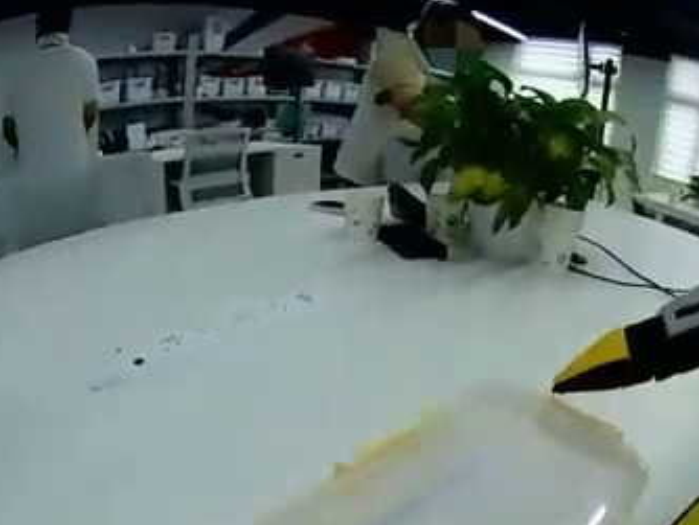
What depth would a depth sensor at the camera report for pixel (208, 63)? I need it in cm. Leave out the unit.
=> 520.4
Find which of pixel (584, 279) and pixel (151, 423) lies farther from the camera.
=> pixel (584, 279)
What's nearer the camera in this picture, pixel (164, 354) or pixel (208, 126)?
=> pixel (164, 354)
